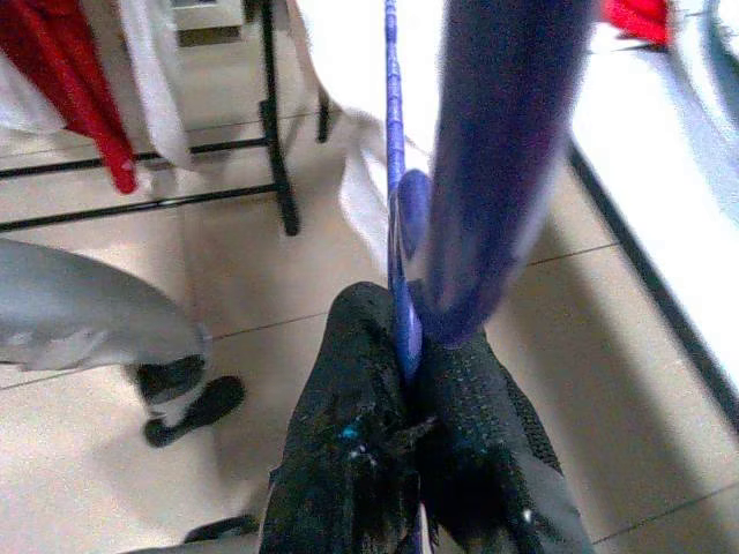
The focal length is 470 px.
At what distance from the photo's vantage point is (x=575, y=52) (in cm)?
6.3

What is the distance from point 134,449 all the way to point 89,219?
472 mm

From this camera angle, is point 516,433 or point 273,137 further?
point 273,137

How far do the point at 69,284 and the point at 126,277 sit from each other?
0.075 meters

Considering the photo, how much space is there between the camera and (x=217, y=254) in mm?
928

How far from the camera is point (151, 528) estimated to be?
0.716 meters

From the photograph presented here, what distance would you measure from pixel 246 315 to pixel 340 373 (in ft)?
2.771

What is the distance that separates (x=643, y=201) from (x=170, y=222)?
2.990 feet

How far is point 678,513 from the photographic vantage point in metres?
0.821

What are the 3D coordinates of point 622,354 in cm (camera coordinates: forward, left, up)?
(90.7, -49.1, -16.2)

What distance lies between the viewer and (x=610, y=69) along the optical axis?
26.2 centimetres

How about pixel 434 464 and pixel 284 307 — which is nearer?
pixel 434 464

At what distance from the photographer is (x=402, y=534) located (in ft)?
0.201

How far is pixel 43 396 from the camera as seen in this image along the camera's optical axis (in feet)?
2.569

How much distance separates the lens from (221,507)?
29.01 inches

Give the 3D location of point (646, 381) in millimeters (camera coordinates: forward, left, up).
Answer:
(891, -527, -210)

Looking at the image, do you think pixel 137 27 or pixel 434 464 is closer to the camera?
pixel 434 464
